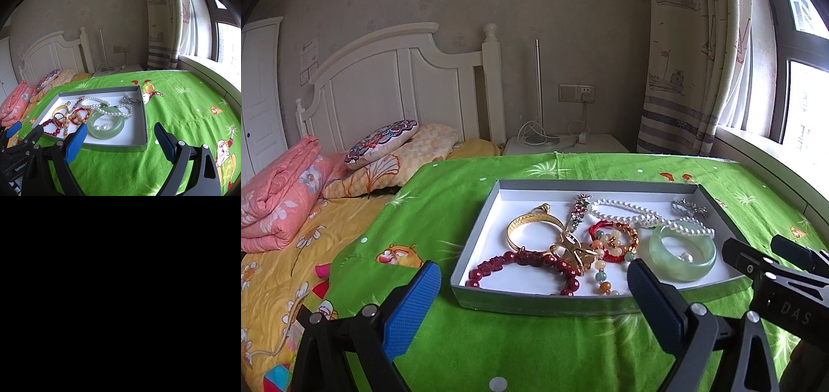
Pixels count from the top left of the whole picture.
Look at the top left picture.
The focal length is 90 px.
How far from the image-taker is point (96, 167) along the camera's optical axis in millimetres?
121

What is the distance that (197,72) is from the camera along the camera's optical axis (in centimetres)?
34.1

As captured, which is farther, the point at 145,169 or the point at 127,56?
the point at 127,56

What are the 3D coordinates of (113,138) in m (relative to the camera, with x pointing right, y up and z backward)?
(-0.015, -0.073, -0.162)

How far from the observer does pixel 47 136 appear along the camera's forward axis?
148 millimetres

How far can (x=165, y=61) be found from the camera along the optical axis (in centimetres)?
64.8

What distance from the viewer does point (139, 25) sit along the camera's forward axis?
75.2cm

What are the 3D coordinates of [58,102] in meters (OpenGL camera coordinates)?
(-0.231, -0.010, -0.285)

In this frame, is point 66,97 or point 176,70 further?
point 176,70

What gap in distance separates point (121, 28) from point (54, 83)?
88.4 centimetres

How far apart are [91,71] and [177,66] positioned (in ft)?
2.919

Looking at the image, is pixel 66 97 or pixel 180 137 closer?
pixel 180 137

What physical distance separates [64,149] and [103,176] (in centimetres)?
9.2

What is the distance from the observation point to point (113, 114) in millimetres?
182

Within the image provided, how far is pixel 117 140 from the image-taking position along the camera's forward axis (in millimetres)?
160

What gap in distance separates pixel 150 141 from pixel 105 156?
0.083 m

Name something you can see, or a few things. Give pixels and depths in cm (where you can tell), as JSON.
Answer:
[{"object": "dark red bead bracelet", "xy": [49, 122]}, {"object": "window sill", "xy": [210, 72]}, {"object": "gold bangle", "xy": [59, 108]}, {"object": "shallow grey tray", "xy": [144, 120]}, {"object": "green cartoon cloth", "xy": [188, 105], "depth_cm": 20.0}, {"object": "red cord bracelet", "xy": [80, 116]}]

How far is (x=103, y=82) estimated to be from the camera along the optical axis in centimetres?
36.8
